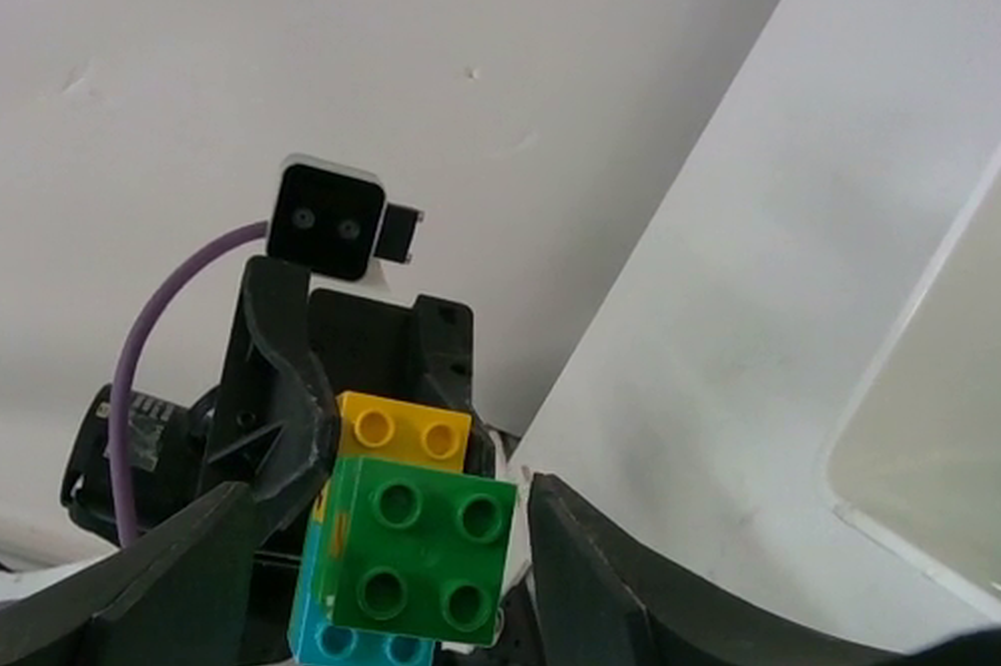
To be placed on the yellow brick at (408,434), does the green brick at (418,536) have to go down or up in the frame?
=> Up.
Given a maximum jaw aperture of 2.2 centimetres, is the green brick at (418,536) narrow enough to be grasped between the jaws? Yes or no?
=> No.
